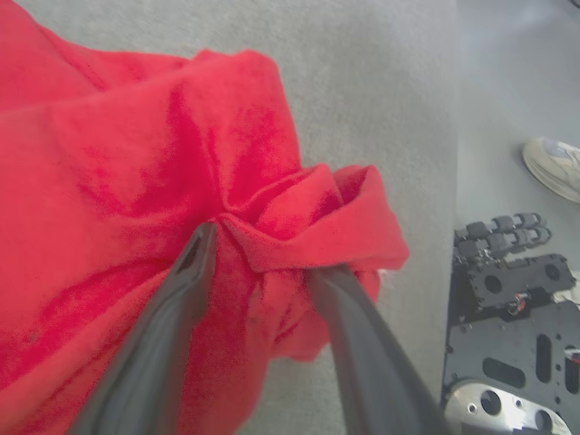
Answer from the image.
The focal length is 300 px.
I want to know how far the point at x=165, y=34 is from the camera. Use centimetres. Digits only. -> 18.1
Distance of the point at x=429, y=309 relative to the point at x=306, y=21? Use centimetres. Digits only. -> 21.6
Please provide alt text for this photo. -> Two dark gripper fingers reach toward a bunched piece of red cloth on a grey surface.
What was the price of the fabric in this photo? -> The photo cannot show that.
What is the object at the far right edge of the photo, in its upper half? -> It appears to be a white shoe, only partly in view.
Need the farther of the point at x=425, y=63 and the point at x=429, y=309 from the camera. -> point at x=425, y=63
